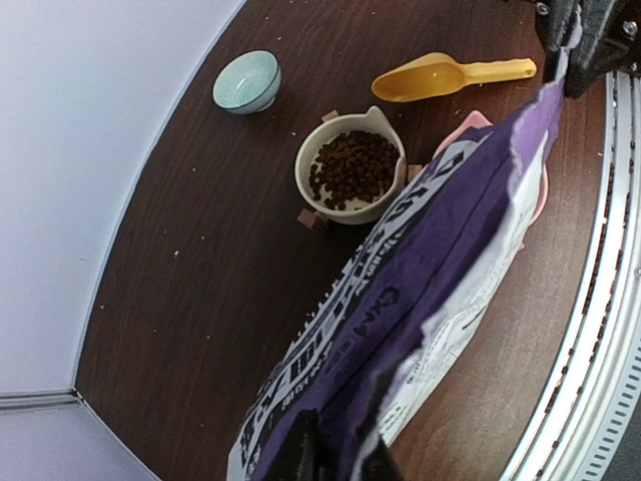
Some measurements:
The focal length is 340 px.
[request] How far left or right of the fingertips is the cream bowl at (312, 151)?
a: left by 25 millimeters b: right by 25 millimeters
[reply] a: left by 25 millimeters
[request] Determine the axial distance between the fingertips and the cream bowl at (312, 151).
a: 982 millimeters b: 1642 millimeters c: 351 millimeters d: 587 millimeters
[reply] c: 351 millimeters
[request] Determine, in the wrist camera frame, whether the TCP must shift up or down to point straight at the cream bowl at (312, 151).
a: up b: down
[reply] a: up
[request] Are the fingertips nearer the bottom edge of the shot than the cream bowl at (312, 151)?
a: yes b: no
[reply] a: yes
